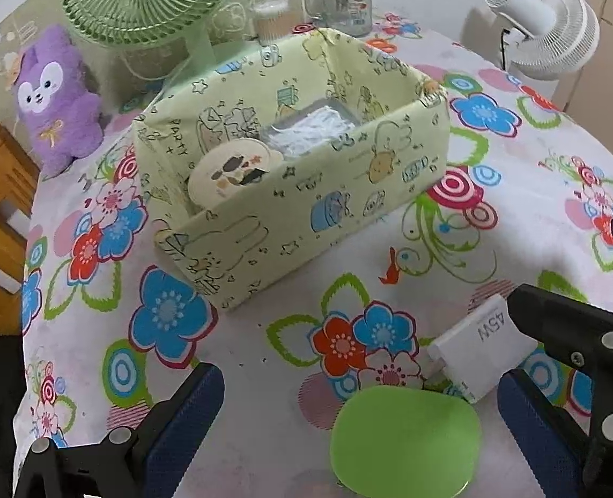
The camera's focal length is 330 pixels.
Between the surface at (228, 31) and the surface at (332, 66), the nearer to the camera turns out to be the surface at (332, 66).
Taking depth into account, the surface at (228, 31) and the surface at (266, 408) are 57 centimeters apart.
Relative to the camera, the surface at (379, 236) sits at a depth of 25 centimeters.
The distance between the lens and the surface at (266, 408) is 20 centimeters.
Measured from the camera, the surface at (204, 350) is 22 centimeters away.
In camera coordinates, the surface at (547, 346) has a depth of 7 centimeters.
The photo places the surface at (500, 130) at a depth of 29 centimeters.
